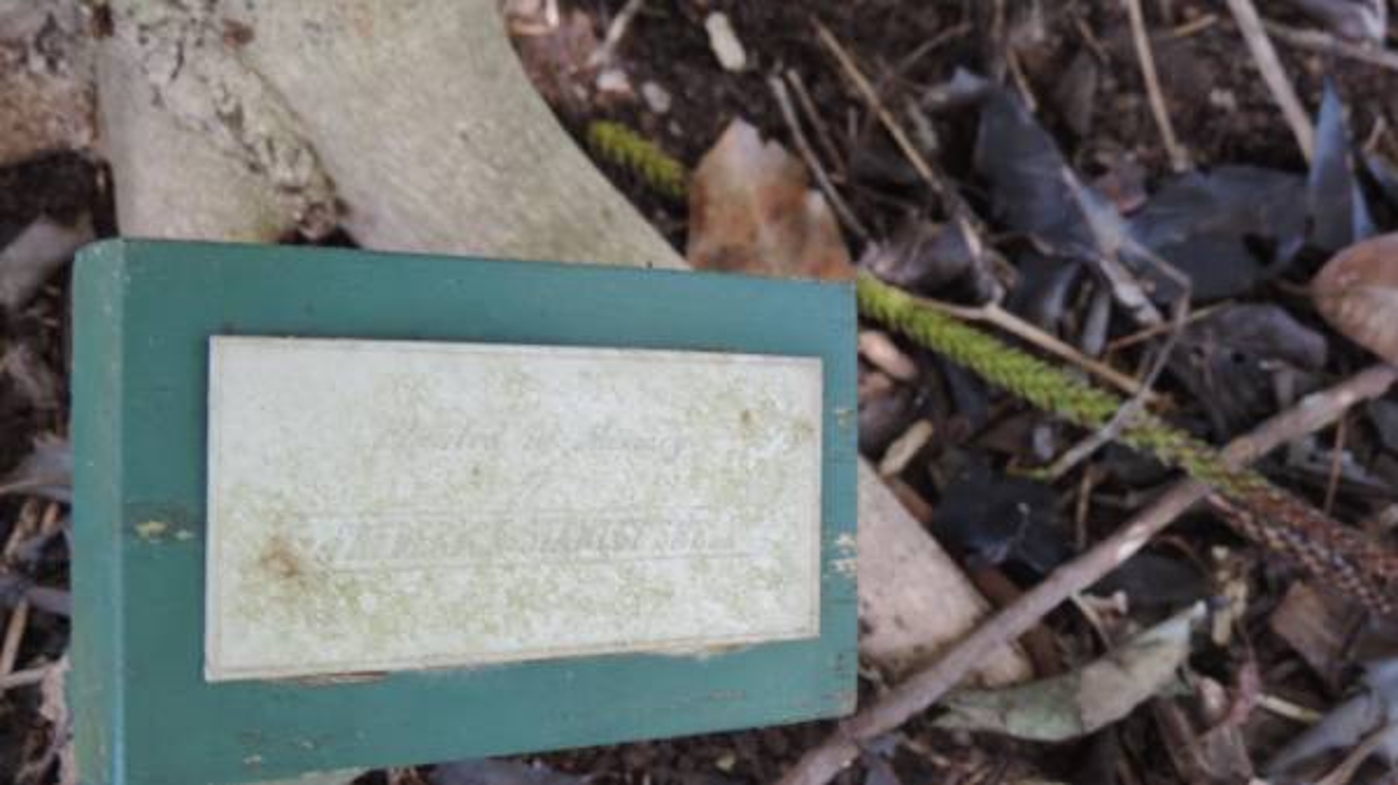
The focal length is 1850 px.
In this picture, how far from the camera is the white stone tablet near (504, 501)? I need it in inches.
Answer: 15.0 inches
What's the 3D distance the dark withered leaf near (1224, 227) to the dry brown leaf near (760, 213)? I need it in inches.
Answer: 5.1 inches
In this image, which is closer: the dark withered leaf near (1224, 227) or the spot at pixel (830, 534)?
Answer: the spot at pixel (830, 534)
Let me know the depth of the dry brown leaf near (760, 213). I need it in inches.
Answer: 19.2 inches
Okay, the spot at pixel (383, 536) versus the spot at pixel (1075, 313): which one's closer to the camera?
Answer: the spot at pixel (383, 536)
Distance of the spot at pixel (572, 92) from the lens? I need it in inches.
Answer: 19.7 inches
